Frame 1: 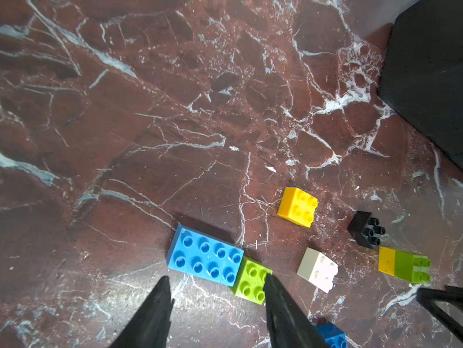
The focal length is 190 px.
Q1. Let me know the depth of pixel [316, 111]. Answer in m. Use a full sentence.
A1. Pixel [316, 111] appears at a camera distance of 0.257 m.

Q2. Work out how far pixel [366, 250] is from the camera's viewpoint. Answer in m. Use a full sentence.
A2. The estimated depth of pixel [366, 250] from the camera is 0.286 m.

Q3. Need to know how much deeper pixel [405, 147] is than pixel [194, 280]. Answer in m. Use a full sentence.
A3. How much farther pixel [405, 147] is than pixel [194, 280] from the camera: 0.152 m.

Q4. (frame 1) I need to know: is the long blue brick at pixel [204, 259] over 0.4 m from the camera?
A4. no

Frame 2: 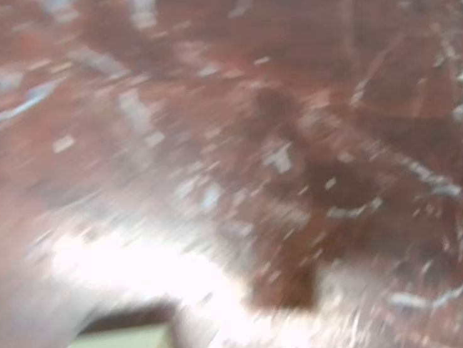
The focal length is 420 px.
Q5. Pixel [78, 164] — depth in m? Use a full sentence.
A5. The z-distance from the camera to pixel [78, 164] is 0.130 m.

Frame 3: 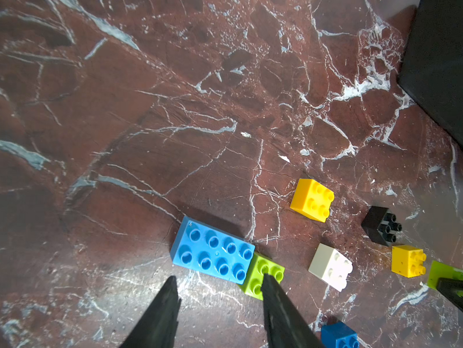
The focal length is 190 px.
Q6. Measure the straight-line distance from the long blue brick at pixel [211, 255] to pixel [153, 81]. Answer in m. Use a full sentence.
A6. The direct distance between the long blue brick at pixel [211, 255] and pixel [153, 81] works out to 0.138 m.

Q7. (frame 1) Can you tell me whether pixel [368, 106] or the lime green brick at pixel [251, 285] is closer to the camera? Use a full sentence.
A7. Of pixel [368, 106] and the lime green brick at pixel [251, 285], nearest the camera position is the lime green brick at pixel [251, 285].

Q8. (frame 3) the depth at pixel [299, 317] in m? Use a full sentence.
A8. Relative to the camera, pixel [299, 317] sits at a depth of 0.069 m.

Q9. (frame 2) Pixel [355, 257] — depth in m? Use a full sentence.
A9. Pixel [355, 257] lies at roughly 0.125 m from the camera.

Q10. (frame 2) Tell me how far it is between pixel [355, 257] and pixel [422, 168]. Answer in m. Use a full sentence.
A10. A string stretched from pixel [355, 257] to pixel [422, 168] would measure 0.032 m.

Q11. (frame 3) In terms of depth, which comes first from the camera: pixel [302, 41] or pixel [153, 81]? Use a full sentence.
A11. Of pixel [302, 41] and pixel [153, 81], the lower depth value goes to pixel [153, 81].

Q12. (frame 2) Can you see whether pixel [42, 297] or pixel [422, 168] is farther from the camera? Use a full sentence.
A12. Checking pixel [42, 297] against pixel [422, 168], the farther from the camera turns out to be pixel [42, 297].

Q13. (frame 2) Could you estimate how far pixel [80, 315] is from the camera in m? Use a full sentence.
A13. The range from the camera to pixel [80, 315] is 0.142 m.

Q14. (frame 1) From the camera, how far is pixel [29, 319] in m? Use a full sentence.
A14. From where the picture was taken, pixel [29, 319] is about 0.130 m away.

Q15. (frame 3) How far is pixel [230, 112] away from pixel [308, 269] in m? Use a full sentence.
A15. distance from pixel [230, 112] to pixel [308, 269] is roughly 0.178 m

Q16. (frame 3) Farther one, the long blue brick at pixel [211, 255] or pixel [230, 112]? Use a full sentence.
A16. Checking the long blue brick at pixel [211, 255] against pixel [230, 112], the farther from the camera turns out to be pixel [230, 112].

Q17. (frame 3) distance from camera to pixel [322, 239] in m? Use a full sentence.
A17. Pixel [322, 239] is at a depth of 0.229 m.

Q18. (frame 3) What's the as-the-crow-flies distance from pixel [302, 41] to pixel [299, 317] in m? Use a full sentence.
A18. The straight-line distance between pixel [302, 41] and pixel [299, 317] is 0.241 m.

